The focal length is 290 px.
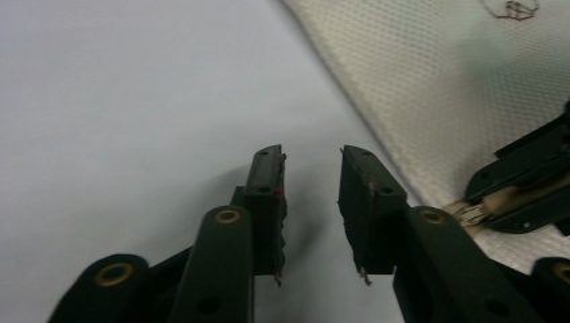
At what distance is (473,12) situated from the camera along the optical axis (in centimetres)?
19.7

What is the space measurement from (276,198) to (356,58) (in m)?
0.12

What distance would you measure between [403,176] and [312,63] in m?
0.08

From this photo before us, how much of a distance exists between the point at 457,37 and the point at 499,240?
0.419 ft

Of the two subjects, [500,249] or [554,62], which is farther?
[554,62]

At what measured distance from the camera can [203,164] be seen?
12.5 centimetres

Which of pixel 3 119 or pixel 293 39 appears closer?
pixel 3 119

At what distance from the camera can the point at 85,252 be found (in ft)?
0.34

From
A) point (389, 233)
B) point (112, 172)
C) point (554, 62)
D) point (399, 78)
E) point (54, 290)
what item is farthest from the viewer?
point (554, 62)

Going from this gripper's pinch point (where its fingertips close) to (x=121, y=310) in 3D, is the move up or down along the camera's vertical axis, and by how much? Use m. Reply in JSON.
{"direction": "down", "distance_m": 0.017}

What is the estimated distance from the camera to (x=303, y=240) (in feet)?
0.38

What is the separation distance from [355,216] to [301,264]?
40 millimetres

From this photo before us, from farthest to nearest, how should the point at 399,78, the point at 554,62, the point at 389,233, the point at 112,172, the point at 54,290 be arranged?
the point at 554,62
the point at 399,78
the point at 112,172
the point at 54,290
the point at 389,233

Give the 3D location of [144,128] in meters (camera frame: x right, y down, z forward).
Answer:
(-0.063, -0.015, 0.129)

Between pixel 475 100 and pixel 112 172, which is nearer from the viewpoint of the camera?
pixel 112 172

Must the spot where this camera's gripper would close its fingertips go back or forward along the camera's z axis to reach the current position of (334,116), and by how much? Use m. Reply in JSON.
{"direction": "forward", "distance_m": 0.032}

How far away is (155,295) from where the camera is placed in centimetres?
6.0

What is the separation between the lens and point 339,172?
0.433 ft

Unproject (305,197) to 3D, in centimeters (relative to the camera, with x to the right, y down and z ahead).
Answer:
(0.9, 1.5, 12.5)

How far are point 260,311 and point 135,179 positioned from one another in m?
0.07

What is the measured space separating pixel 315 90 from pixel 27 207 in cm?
13.2

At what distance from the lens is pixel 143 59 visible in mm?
146

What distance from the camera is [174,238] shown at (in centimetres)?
11.0

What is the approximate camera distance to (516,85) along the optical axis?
17.1 centimetres

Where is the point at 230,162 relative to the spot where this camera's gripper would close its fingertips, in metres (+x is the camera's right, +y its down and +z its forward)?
(-0.033, -0.007, 0.014)

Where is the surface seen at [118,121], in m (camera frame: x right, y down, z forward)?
(-0.074, -0.018, 0.129)

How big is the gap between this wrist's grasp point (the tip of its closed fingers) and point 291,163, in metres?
0.02
